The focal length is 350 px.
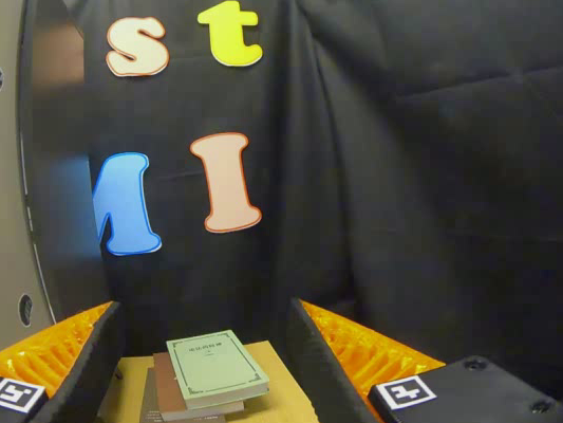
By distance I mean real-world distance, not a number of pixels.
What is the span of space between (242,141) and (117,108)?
358 mm

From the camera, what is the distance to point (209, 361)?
0.652 metres

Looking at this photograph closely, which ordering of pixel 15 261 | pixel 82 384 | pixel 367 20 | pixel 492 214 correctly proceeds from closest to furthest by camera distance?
pixel 82 384, pixel 15 261, pixel 492 214, pixel 367 20

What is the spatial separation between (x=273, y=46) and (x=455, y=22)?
0.581 meters

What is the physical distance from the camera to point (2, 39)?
0.240m

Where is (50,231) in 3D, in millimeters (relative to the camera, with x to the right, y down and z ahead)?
(-298, 39, 368)

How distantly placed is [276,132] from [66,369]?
3.003ft

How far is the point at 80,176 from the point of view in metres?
0.554

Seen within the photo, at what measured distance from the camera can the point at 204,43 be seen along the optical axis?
2.816 ft

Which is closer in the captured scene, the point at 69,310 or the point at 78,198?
the point at 69,310

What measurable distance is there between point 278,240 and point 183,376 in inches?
19.53

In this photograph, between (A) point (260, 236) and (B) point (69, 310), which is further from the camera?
(A) point (260, 236)

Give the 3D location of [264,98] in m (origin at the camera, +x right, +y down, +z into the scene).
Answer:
(-0.040, -0.365, 0.923)

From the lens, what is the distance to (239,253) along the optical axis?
3.026 ft

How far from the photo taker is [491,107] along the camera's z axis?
0.541 meters

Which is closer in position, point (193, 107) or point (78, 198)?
point (78, 198)

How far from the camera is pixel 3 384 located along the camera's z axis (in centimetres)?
5.7

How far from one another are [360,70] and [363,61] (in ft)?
0.092

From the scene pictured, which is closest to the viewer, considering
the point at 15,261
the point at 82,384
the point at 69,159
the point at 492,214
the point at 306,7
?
the point at 82,384

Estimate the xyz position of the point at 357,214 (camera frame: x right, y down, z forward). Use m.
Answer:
(0.197, 0.011, 0.857)

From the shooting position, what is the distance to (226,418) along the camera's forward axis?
562mm

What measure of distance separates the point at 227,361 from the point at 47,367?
25.38 inches

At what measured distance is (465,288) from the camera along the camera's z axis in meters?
0.658
